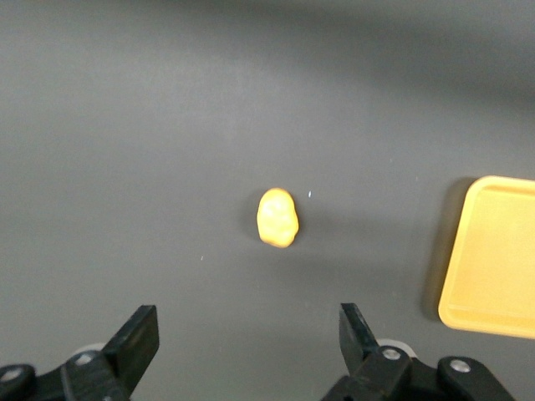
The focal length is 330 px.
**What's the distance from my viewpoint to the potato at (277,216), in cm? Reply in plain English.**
The camera is separated from the potato at (277,216) by 51 centimeters.

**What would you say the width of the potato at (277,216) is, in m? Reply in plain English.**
Width-wise, the potato at (277,216) comes in at 0.07 meters.

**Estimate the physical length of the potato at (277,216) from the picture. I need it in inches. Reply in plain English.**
The longest side of the potato at (277,216) is approximately 4 inches.

